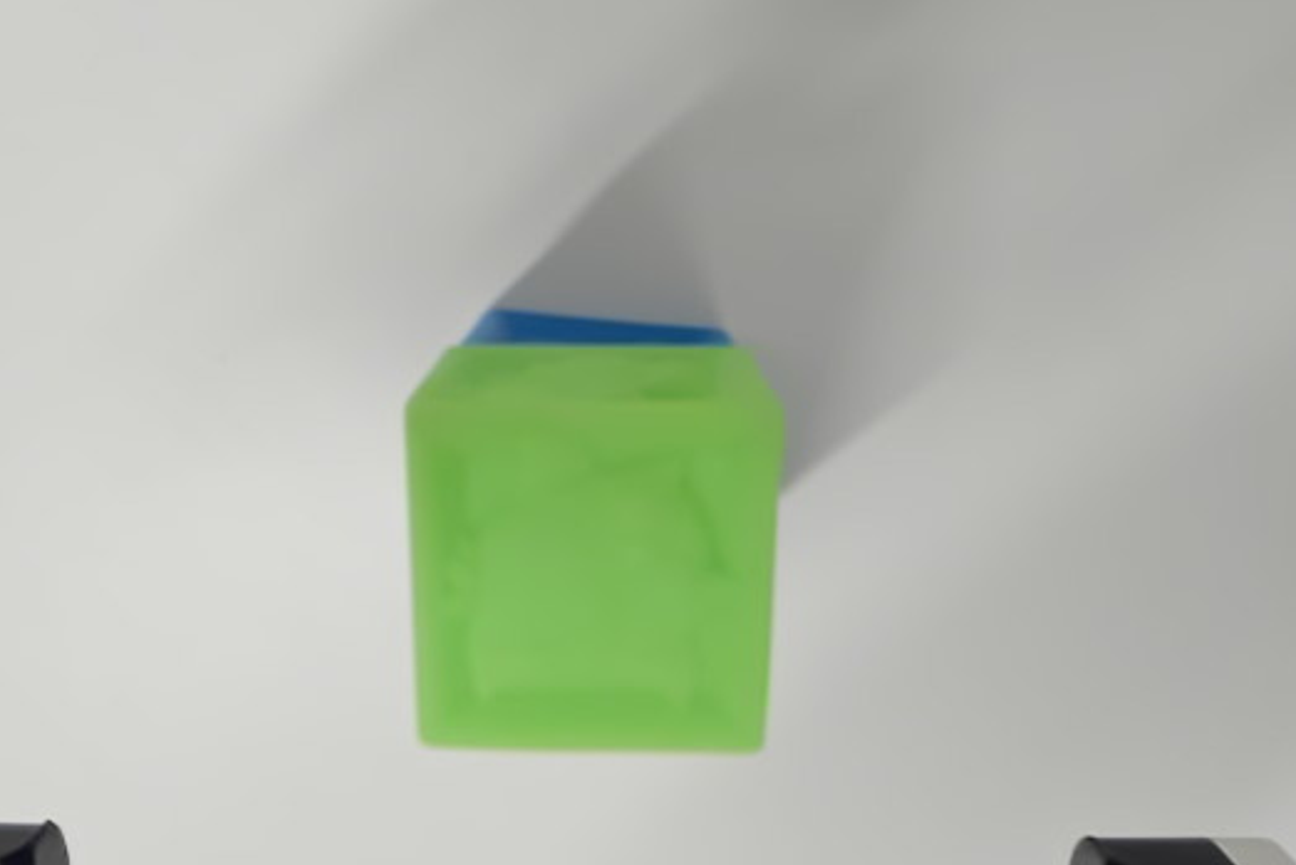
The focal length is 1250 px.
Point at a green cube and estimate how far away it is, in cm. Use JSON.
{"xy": [593, 484], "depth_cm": 17.9}
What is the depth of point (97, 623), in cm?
29.6
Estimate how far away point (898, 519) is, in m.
0.29
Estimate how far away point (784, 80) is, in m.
0.26
